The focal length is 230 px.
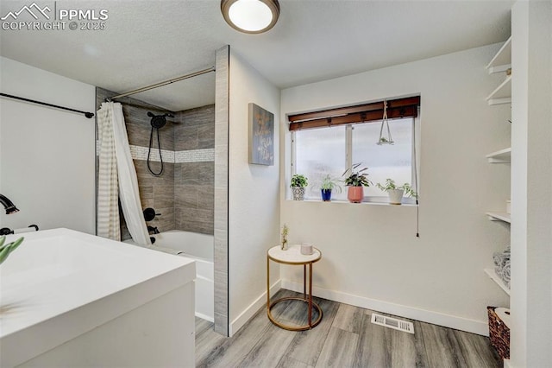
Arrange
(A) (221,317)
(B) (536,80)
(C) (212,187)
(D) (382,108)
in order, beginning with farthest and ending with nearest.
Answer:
(C) (212,187) > (D) (382,108) > (A) (221,317) > (B) (536,80)

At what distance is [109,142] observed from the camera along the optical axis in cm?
238

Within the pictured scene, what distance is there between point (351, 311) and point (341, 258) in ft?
1.52

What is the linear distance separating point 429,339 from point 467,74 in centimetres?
206

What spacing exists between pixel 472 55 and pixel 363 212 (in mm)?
1497

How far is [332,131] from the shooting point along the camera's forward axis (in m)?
2.46

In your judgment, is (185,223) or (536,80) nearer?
(536,80)

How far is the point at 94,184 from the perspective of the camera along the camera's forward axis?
7.89ft

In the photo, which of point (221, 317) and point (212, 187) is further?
point (212, 187)

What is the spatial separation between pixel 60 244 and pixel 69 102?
66.8 inches

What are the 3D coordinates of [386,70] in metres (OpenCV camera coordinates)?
(1.00, -1.03, 2.06)

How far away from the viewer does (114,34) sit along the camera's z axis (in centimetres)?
158

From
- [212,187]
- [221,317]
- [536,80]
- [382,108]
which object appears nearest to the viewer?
[536,80]

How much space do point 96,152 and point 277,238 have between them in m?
2.14

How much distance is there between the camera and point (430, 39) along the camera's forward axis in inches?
65.1

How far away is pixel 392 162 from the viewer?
218 cm

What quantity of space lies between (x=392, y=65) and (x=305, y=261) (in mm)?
1867

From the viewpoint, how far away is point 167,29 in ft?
5.05

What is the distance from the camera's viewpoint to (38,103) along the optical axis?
1.98m

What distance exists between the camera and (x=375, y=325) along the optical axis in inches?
74.7

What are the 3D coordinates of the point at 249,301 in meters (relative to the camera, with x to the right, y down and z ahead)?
(-0.23, 1.04, 2.02)

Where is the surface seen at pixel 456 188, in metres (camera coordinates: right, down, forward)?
(1.45, 0.04, 1.83)
